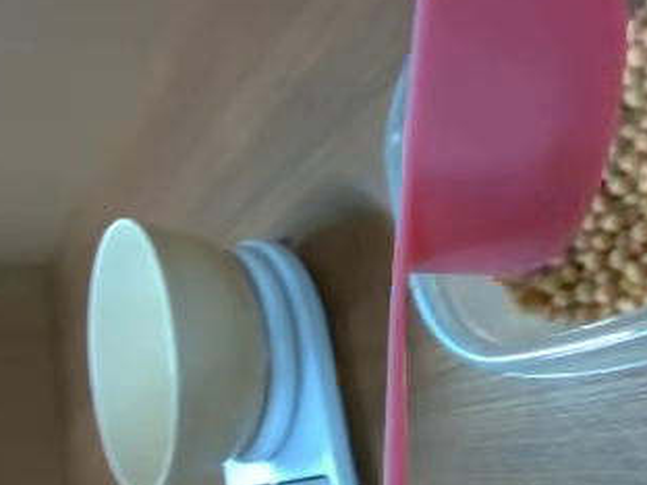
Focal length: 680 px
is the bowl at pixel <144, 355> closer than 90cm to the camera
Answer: yes
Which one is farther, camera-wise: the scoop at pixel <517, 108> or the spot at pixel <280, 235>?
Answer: the spot at pixel <280, 235>
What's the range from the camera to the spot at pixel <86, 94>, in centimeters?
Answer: ~74.5cm
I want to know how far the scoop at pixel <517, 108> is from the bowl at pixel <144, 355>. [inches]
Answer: ~16.7in
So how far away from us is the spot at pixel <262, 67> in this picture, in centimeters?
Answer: ~49.5cm
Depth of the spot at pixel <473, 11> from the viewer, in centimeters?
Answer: ~10.6cm
